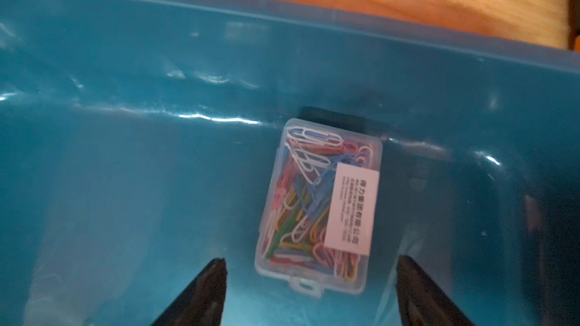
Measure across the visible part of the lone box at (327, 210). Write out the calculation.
Real size ≈ 5.1 cm
Opposite edges: (266, 200), (374, 218)
Size in the image = √((374 − 266)² + (218 − 200)²) = 109 px
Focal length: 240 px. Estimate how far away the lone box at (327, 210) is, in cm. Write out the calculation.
Depth = focal length × real size / size in the image = 240 × 5.1 / 109 = 11.2 cm
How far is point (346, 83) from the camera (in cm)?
10.8
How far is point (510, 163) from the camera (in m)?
0.139
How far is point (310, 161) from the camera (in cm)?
11.6
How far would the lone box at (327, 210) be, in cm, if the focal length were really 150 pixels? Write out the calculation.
Depth = focal length × real size / size in the image = 150 × 5.1 / 109 = 7.0 cm
